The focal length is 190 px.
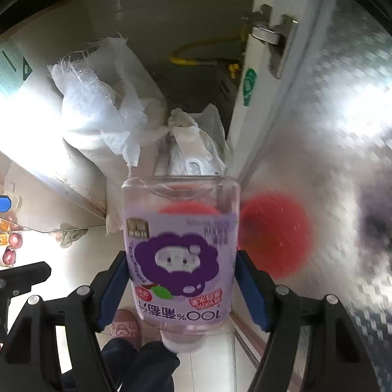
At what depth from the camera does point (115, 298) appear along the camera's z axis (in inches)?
2.97

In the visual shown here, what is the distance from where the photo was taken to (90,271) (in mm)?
575

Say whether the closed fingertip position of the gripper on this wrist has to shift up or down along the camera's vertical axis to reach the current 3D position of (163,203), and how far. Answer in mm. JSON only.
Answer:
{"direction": "up", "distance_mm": 39}

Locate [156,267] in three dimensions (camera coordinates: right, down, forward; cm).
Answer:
(-2.0, 3.7, 8.7)

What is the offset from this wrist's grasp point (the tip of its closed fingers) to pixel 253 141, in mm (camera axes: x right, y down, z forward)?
(76, -107, 73)

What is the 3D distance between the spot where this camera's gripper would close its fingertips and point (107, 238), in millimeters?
605

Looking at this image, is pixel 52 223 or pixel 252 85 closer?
pixel 252 85

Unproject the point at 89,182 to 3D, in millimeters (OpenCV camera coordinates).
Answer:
(-274, -38, 413)

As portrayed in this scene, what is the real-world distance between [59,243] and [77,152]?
496mm

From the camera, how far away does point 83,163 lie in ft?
1.25

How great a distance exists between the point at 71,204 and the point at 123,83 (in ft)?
1.06

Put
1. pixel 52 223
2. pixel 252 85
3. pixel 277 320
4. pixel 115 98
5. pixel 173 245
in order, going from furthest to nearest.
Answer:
pixel 52 223 > pixel 115 98 > pixel 252 85 > pixel 173 245 > pixel 277 320

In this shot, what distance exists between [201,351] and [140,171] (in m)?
0.63

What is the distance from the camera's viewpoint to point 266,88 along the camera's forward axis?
0.452 ft

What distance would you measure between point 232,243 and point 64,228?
731 millimetres

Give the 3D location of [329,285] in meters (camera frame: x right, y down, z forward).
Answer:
(0.105, 0.066, 0.100)

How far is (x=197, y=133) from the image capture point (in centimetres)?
33.9

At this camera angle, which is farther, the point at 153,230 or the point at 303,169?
the point at 303,169

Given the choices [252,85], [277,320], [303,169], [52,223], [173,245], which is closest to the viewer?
[277,320]

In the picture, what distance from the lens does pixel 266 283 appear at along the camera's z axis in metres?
0.08

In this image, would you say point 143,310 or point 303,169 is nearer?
point 143,310

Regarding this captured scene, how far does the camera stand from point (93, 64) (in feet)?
0.68

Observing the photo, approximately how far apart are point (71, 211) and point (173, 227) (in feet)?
1.57

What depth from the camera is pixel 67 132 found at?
245 millimetres

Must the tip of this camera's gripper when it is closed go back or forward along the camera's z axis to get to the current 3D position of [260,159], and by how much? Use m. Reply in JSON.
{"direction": "forward", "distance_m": 0.085}

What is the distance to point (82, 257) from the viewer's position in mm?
591

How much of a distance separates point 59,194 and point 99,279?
1.038 feet
